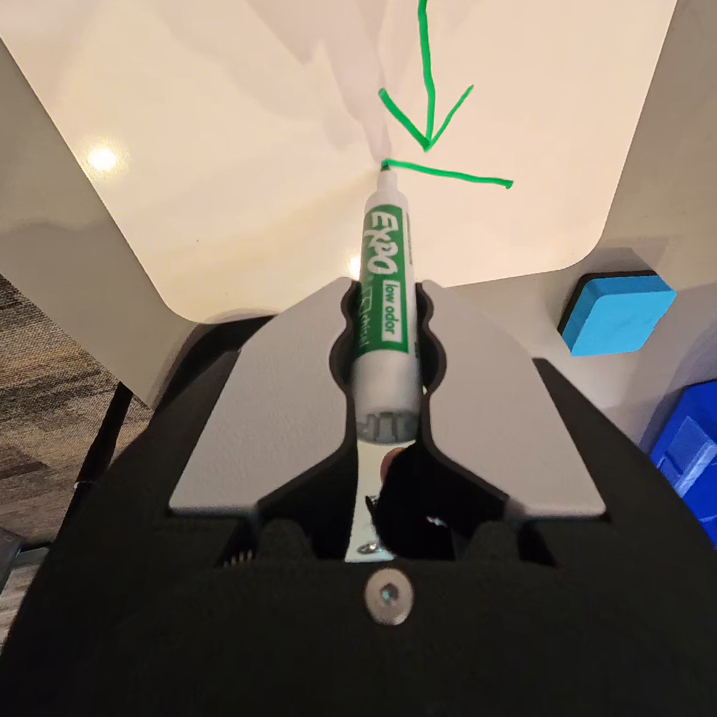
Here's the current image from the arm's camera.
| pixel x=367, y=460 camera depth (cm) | 37.6 |
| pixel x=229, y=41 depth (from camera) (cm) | 13.0 |
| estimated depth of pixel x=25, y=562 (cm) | 224.0 |
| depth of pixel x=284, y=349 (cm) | 9.7 |
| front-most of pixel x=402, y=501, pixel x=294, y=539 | pixel x=294, y=539 |
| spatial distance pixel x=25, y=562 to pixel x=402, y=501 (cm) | 276.4 |
